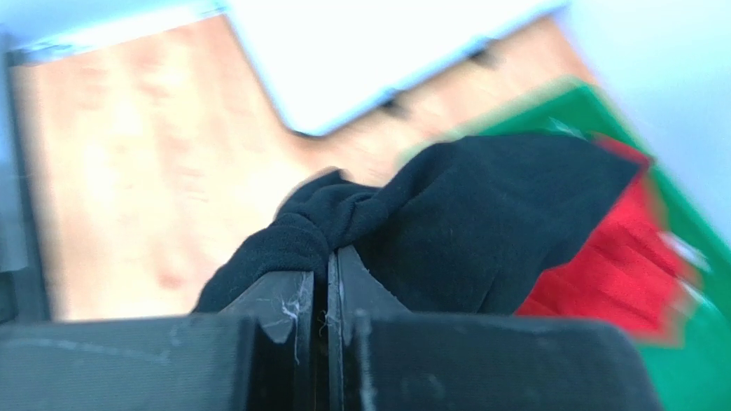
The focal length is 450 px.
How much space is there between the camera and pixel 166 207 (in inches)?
19.65

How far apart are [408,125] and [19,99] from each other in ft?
1.621

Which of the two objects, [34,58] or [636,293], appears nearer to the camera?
[636,293]

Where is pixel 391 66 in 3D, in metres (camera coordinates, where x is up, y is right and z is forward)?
(0.169, 0.031, 0.549)

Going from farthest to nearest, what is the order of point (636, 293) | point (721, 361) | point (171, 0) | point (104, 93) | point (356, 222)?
point (171, 0) → point (104, 93) → point (721, 361) → point (636, 293) → point (356, 222)

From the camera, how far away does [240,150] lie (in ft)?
1.746

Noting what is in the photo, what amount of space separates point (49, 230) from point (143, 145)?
0.140m

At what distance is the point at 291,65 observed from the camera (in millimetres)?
499

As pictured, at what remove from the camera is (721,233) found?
0.532 meters

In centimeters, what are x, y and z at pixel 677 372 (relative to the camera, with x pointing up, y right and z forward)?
(-17.0, 31.6, 48.8)

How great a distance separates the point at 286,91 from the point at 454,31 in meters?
0.236

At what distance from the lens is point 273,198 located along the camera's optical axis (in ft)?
1.689

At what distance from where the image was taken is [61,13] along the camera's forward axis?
553 mm

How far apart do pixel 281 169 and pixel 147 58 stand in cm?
24.5

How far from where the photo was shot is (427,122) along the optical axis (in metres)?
0.568

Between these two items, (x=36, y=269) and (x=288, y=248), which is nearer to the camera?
(x=288, y=248)

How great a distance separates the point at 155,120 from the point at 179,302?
0.750 feet

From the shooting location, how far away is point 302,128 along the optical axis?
513mm

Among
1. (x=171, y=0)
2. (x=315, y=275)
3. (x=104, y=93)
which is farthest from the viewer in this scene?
(x=171, y=0)

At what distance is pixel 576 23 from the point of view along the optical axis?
2.003ft

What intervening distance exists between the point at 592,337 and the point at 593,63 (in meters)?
0.666

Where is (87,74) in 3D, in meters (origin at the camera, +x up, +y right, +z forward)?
(0.170, -0.361, 0.551)

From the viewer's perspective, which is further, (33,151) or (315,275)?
(33,151)
